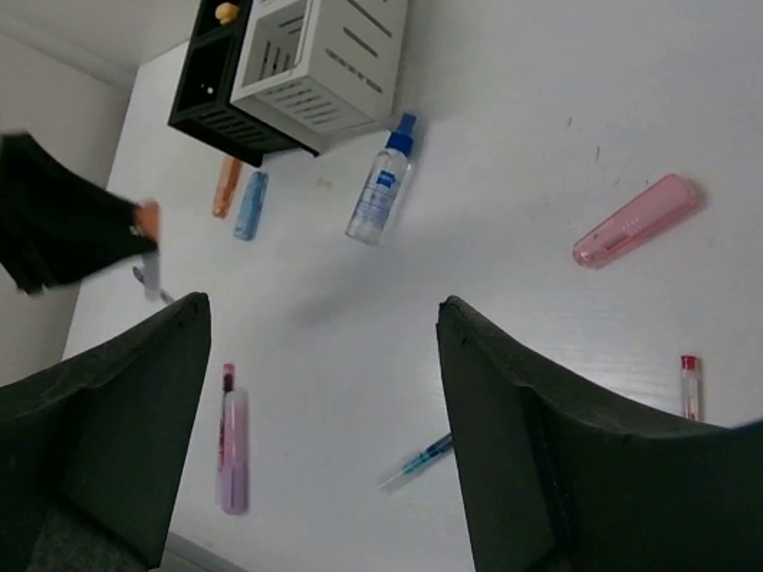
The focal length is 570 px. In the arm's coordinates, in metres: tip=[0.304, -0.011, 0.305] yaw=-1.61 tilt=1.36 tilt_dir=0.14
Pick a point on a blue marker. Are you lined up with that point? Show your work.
Blue marker: at (415, 463)
Where the gripper would land if lowered vertically: (641, 411)
Offset right in the image ~ -0.167 m
Offset up in the image ~ -0.027 m
Image right, in the arm's axes = (cos(yaw), sin(yaw)) = (cos(-1.61), sin(-1.61)) = (-0.039, -0.999)
Image up, in the arm's axes = (-sin(yaw), cos(yaw)) = (0.999, -0.039)
Move = offset right * image right + offset up * image up = -0.167 * (-0.039, -0.999) + (-0.027) * (0.999, -0.039) = (-0.020, 0.168) m
Goal = tip + move = (0.304, -0.011) + (-0.020, 0.168) = (0.284, 0.157) m
Length of the move = sqrt((-0.020)**2 + 0.168**2) = 0.169 m
Lined up (within 0.02 m)? 0.169 >= 0.02, so no
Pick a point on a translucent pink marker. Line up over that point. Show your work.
Translucent pink marker: at (671, 197)
Where the gripper would land if lowered vertically: (641, 411)
Offset right in the image ~ 0.048 m
Offset up in the image ~ 0.127 m
Image right, in the arm's axes = (cos(yaw), sin(yaw)) = (cos(-1.61), sin(-1.61)) = (-0.039, -0.999)
Image up, in the arm's axes = (-sin(yaw), cos(yaw)) = (0.999, -0.039)
Move = offset right * image right + offset up * image up = 0.048 * (-0.039, -0.999) + 0.127 * (0.999, -0.039) = (0.125, -0.053) m
Goal = tip + move = (0.304, -0.011) + (0.125, -0.053) = (0.429, -0.064) m
Length of the move = sqrt(0.125**2 + (-0.053)**2) = 0.136 m
Lined up to begin with (within 0.02 m)? 0.136 >= 0.02, so no
